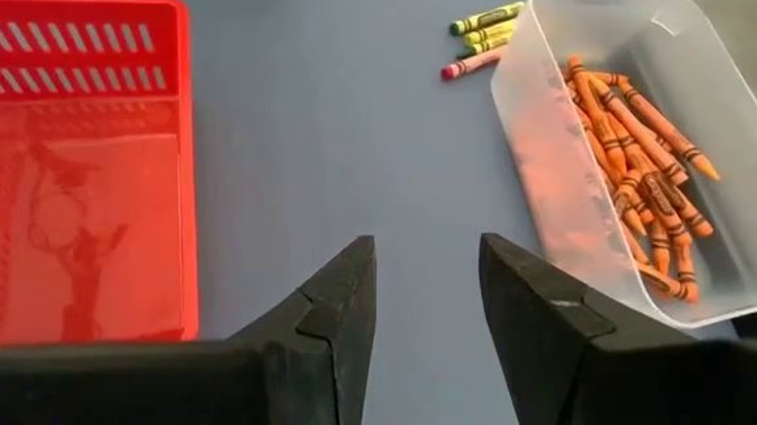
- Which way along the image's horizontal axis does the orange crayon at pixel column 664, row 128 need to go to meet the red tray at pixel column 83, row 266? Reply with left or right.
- left
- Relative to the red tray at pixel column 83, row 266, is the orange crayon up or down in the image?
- up
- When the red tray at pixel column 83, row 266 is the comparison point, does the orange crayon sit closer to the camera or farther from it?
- farther
